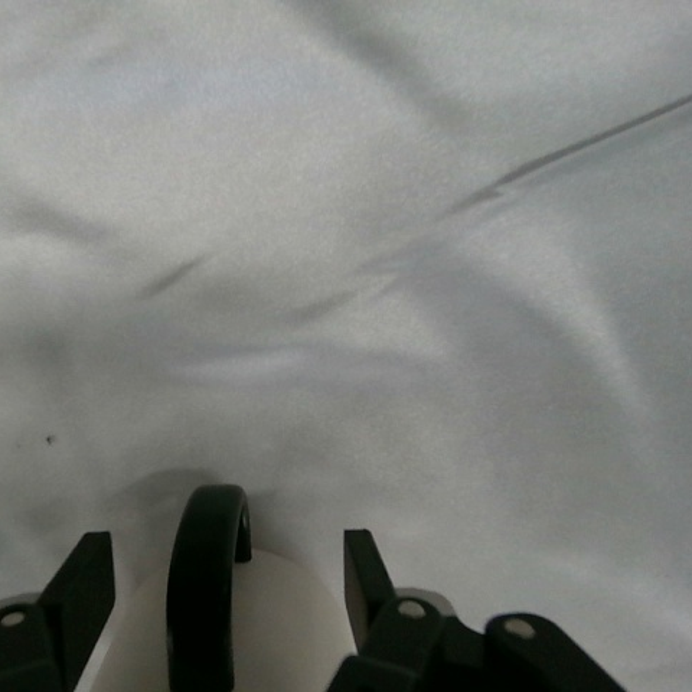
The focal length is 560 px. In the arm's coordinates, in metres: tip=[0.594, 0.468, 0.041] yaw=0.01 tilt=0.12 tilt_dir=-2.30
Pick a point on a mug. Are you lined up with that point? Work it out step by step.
Mug: pixel (290, 622)
Going straight down, the gripper lands at: (228, 551)
Gap right in the image ≈ 0.018 m
Gap up in the image ≈ -0.022 m
Image right, in the arm's axes = (cos(yaw), sin(yaw)) = (cos(0.01), sin(0.01)) = (1.000, 0.010)
Image up, in the arm's axes = (-sin(yaw), cos(yaw)) = (-0.010, 1.000)
Move = gap right · image right + gap up · image up = 0.018 · (1.000, 0.010) + (-0.022) · (-0.010, 1.000) = (0.018, -0.022) m
Target = tip + move = (0.594, 0.468) + (0.018, -0.022) = (0.612, 0.446) m
Distance to move = √(0.018² + (-0.022)²) = 0.028 m
Lined up (within 0.02 m)? 0.028 ≥ 0.02, so no
